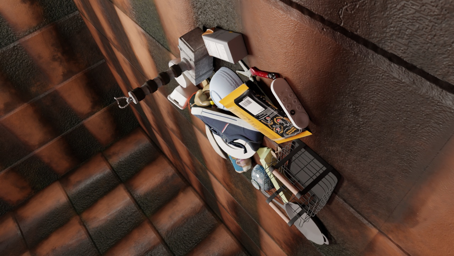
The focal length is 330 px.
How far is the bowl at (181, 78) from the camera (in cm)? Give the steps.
Edges: (173, 59), (186, 87)
Physical size ~ 11.8 cm
Size in the image = sqrt((186 - 173)**2 + (87 - 59)**2) = 31 px
Depth = focal length * physical size / size in the image = 330 * 11.8 / 31 = 125.6 cm
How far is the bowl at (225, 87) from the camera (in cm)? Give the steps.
Edges: (233, 70), (214, 103)
Physical size ~ 11.9 cm
Size in the image = sqrt((233 - 214)**2 + (103 - 70)**2) = 38 px
Depth = focal length * physical size / size in the image = 330 * 11.9 / 38 = 103.3 cm
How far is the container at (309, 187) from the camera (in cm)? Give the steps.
Edges: (320, 157), (275, 211)
Physical size ~ 20.1 cm
Size in the image = sqrt((320 - 275)**2 + (211 - 157)**2) = 70 px
Depth = focal length * physical size / size in the image = 330 * 20.1 / 70 = 94.8 cm
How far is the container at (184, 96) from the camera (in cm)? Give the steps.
Edges: (192, 83), (176, 106)
Physical size ~ 11.1 cm
Size in the image = sqrt((192 - 176)**2 + (106 - 83)**2) = 28 px
Depth = focal length * physical size / size in the image = 330 * 11.1 / 28 = 130.8 cm
